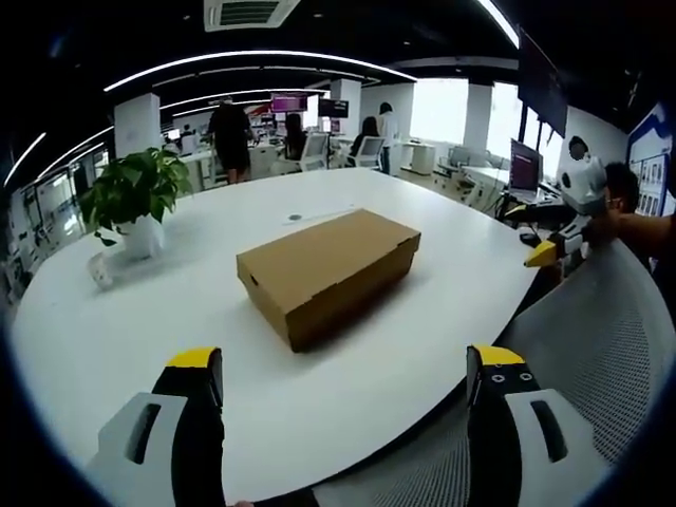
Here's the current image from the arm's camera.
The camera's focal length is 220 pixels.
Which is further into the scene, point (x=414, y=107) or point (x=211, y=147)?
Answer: Point (x=414, y=107), by depth.
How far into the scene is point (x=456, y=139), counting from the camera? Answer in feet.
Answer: Roughly 14.2 ft.
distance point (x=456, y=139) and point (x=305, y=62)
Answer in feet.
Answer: Somewhere around 13.9 ft.
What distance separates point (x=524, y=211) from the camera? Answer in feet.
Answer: 0.9 ft from the camera.
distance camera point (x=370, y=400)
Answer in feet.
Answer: About 0.8 ft.
